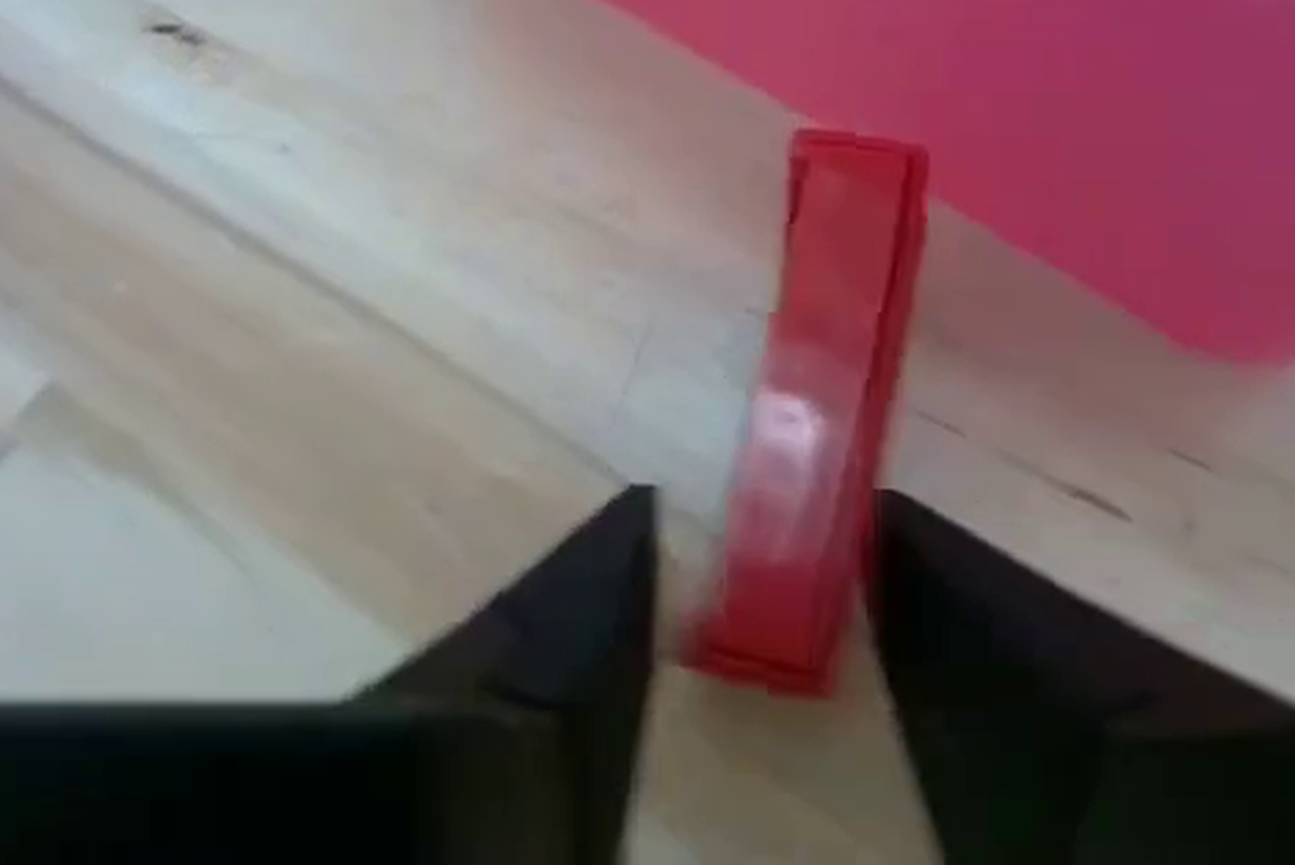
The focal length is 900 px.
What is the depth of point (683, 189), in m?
0.137
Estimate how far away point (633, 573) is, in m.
0.082
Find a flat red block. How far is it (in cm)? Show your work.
Position in the image: (824, 396)
Edges: (756, 685), (874, 139)
Size in the image = √((874 − 756)² + (685 − 139)²) = 559 px
Real size ≈ 6.1 cm
Distance from the camera = focal length × real size / size in the image = 900 × 6.1 / 559 = 9.8 cm
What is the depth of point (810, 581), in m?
0.095
